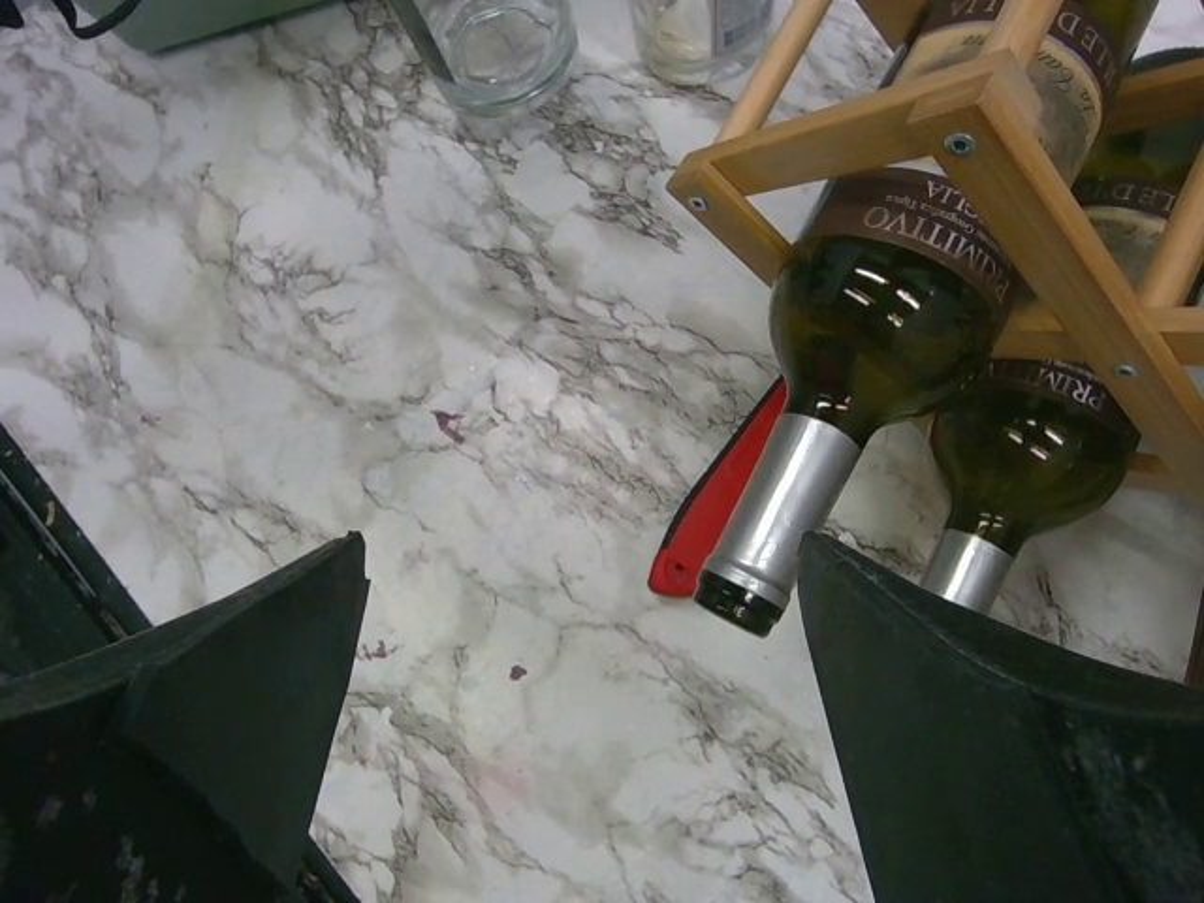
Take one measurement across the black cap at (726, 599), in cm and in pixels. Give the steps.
Physical size ≈ 2.6 cm
Opposite edges: (698, 585), (775, 624)
Size in the image = √((775 - 698)² + (624 - 585)²) = 86 px
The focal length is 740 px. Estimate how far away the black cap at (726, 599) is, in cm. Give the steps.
Depth = focal length × physical size / size in the image = 740 × 2.6 / 86 = 22.4 cm
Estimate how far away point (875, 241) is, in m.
0.222
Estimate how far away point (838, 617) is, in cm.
12.3
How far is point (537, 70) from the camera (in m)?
0.449
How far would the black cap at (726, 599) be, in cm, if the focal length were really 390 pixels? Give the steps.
Depth = focal length × physical size / size in the image = 390 × 2.6 / 86 = 11.8 cm
